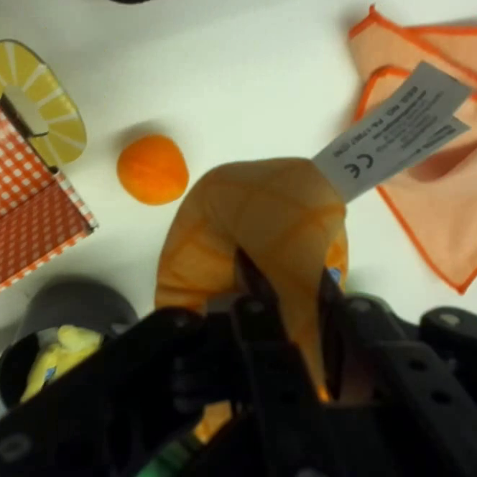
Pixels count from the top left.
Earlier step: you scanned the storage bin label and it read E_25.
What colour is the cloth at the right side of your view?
The cloth is light orange with a brighter orange edge.
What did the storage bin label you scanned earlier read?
E_25
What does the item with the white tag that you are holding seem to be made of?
It seems to be made of soft fabric.
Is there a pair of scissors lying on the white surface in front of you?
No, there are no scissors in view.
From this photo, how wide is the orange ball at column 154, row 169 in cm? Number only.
5.3
